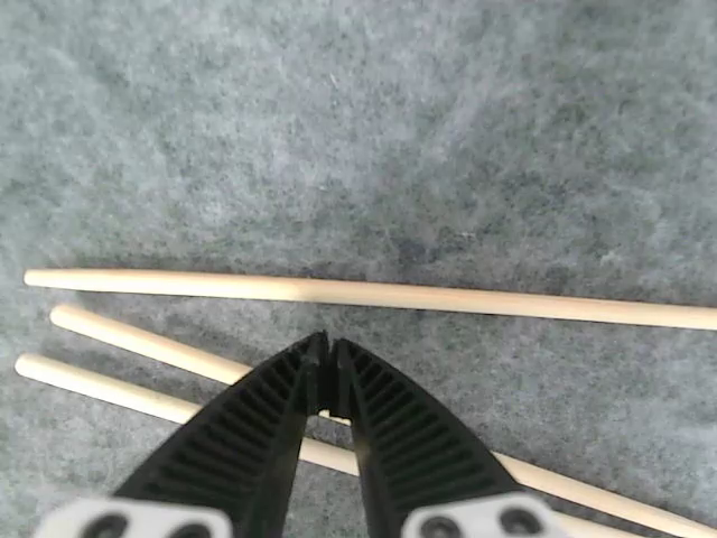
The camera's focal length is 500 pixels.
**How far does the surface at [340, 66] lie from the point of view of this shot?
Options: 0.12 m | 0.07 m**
0.12 m

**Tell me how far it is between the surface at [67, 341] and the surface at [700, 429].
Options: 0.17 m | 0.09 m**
0.17 m

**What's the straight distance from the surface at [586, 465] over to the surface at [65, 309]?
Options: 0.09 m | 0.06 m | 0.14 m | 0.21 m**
0.14 m

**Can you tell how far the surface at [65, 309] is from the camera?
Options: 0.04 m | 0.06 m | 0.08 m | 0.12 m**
0.12 m

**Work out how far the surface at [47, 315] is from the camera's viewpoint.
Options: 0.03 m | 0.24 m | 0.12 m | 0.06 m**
0.12 m

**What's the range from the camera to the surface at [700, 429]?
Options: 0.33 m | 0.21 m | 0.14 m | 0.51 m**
0.14 m

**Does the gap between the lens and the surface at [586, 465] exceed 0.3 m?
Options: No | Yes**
No

